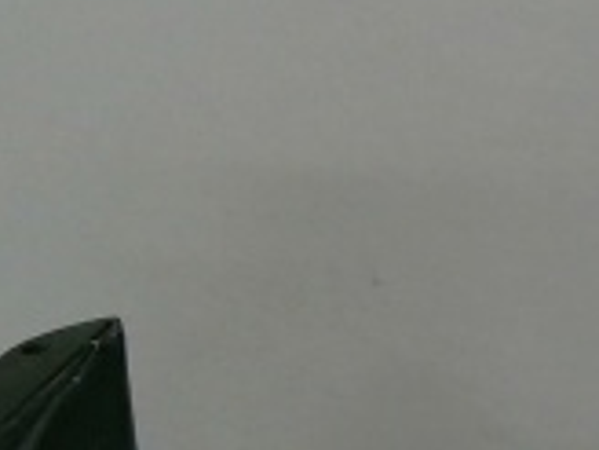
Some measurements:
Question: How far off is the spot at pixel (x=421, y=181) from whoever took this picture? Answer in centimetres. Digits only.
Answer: 17.0

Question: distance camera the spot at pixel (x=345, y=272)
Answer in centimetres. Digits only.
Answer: 15.8

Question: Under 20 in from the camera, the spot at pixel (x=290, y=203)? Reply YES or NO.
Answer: YES

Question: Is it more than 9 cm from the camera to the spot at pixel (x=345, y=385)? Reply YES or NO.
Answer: YES

